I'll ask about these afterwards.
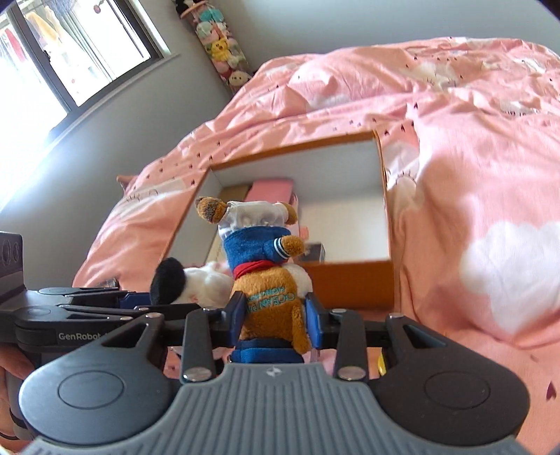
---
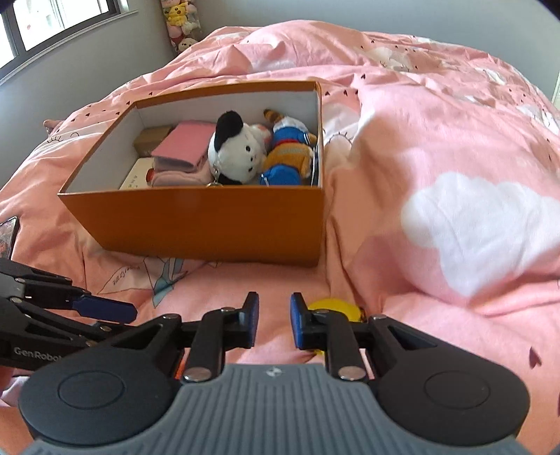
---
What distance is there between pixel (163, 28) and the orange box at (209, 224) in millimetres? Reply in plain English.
~2199 millimeters
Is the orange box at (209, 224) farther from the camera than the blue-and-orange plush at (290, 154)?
no
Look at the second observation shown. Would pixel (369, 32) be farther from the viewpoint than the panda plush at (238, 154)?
yes
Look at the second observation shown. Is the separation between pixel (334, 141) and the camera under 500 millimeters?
yes
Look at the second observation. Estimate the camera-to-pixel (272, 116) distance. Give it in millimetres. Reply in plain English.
About 341 millimeters from the camera.
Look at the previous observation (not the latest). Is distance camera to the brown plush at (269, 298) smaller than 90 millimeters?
no
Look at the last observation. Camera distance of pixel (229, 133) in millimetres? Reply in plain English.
Its depth is about 294 millimeters.
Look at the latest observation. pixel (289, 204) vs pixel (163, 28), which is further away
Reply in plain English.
Pixel (163, 28) is farther.
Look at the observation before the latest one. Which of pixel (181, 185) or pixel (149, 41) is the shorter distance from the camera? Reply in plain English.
It looks like pixel (181, 185) is nearer.
